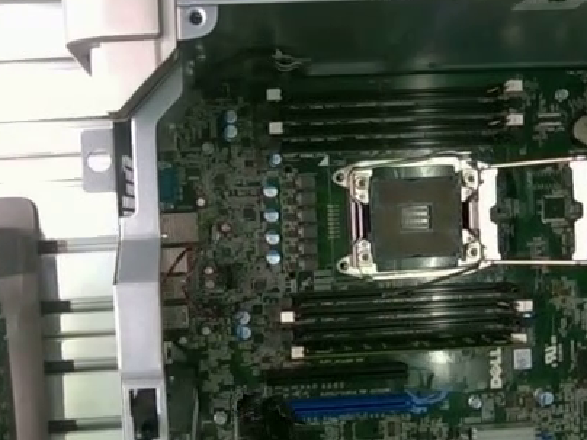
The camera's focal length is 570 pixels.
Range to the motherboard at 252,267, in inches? 14.1 inches.
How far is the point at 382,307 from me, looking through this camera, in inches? 14.4 inches.
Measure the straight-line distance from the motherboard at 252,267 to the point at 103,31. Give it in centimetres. roughly 18.8 centimetres
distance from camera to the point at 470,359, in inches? Somewhere near 14.8 inches.
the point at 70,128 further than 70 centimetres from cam No
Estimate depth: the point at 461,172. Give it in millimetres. The camera is 373 millimetres from the point at 461,172.
